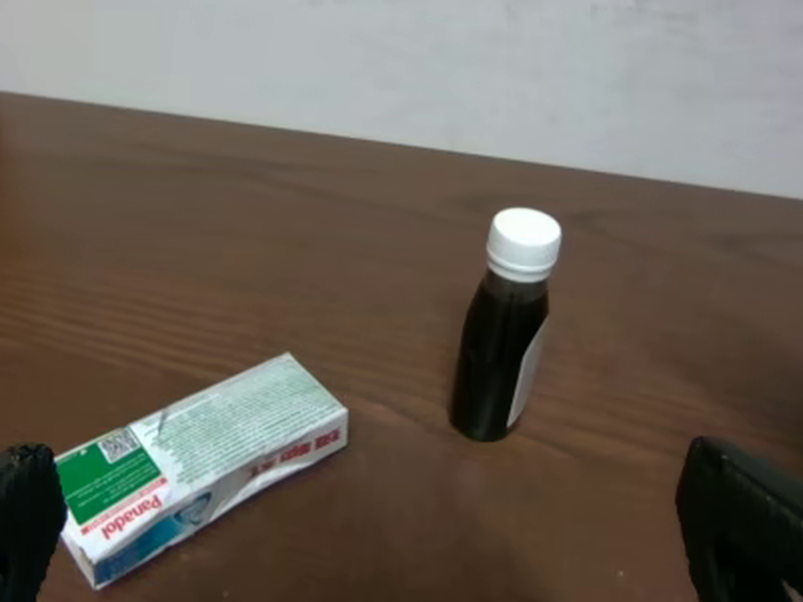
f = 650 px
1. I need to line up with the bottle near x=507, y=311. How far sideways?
That's 6.7 cm right.
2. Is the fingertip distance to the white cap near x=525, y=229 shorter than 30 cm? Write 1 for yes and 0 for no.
1
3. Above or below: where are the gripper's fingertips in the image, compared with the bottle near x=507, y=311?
In the image, the gripper's fingertips are below the bottle near x=507, y=311.
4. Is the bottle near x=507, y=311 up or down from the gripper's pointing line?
In the gripper's own frame, the vertical direction toward the bottle near x=507, y=311 is down.
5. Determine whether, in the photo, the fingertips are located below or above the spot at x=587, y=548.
In the photo, the fingertips are above the spot at x=587, y=548.
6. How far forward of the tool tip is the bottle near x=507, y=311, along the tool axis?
Around 17.1 cm forward.
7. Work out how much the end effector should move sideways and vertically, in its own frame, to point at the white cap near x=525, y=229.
Move the gripper 7.2 cm right and 4.2 cm down.
